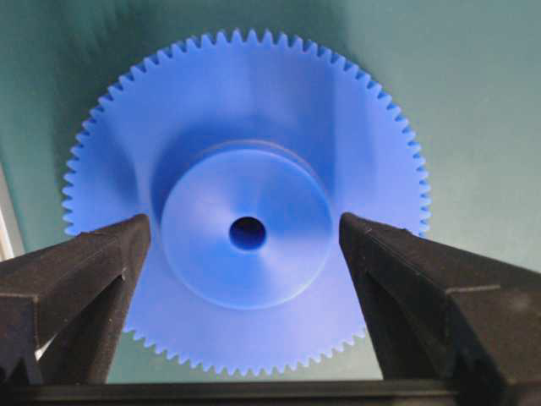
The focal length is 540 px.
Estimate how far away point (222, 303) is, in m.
0.190
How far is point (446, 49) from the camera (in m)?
0.187
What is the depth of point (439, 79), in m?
0.191
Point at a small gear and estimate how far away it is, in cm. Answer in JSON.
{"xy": [246, 220], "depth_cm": 18.9}
